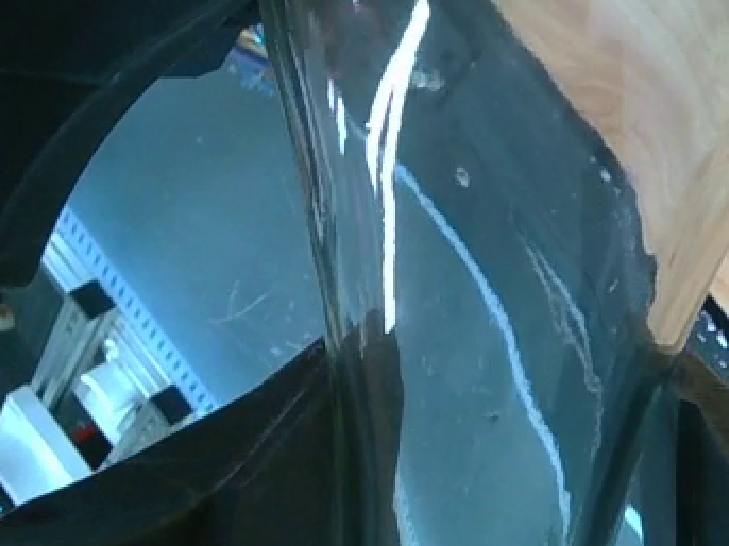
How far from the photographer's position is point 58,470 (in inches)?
38.23

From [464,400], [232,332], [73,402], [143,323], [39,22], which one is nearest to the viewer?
[464,400]

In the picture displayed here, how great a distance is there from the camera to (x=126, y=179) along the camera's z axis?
706mm

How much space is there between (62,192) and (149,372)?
0.656 metres

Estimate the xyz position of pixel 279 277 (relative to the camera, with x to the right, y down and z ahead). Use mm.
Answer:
(-52, 2, 615)

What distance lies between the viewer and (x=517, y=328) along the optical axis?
8.6 centimetres

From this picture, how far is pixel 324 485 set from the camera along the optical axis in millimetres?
115

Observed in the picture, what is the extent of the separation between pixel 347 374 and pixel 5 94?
0.361 feet

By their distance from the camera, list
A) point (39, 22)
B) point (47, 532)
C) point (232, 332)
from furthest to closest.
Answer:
point (232, 332), point (39, 22), point (47, 532)

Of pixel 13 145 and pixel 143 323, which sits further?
pixel 143 323

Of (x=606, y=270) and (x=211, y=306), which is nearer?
(x=606, y=270)

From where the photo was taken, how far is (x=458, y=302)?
88mm

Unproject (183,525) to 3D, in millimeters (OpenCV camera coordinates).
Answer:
(-13, 19, 74)

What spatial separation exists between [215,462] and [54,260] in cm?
82.0

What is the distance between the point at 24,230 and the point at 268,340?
46.4cm

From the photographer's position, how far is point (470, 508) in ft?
0.294

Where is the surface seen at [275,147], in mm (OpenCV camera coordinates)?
(-49, -73, 543)

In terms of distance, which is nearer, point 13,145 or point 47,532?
point 47,532

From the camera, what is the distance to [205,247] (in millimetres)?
670

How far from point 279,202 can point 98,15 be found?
380 mm

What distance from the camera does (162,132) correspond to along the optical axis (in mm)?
634

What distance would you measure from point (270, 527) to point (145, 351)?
755 millimetres

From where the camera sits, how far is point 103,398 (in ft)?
3.022
